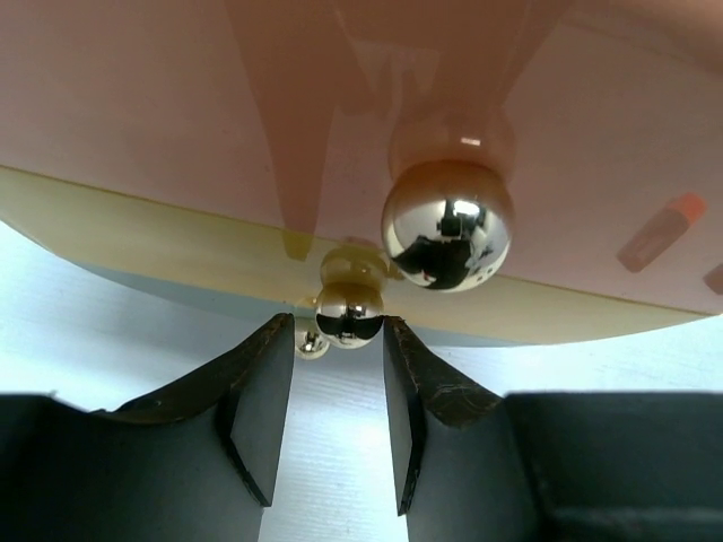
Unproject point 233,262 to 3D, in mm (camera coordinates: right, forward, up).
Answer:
(-39, 144, 4)

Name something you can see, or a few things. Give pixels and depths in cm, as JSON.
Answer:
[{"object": "orange drawer", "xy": [168, 101], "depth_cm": 7.5}]

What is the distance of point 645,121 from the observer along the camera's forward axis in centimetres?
6.6

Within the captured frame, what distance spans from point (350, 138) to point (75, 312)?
0.784ft

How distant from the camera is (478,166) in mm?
77

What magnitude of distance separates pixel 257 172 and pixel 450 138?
40 millimetres

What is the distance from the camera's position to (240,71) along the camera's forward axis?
67 mm

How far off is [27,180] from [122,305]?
0.544 ft

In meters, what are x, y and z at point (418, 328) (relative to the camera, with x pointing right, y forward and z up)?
(0.028, 0.188, -0.022)

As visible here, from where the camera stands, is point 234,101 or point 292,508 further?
point 292,508

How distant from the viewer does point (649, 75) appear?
0.193ft

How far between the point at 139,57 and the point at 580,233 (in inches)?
3.59

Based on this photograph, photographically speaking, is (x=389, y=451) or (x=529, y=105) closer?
(x=529, y=105)

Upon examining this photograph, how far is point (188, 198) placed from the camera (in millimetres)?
105

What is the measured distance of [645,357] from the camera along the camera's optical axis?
1.096ft

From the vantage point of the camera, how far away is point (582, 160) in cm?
7.5

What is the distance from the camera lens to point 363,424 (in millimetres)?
273

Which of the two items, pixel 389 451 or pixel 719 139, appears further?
pixel 389 451
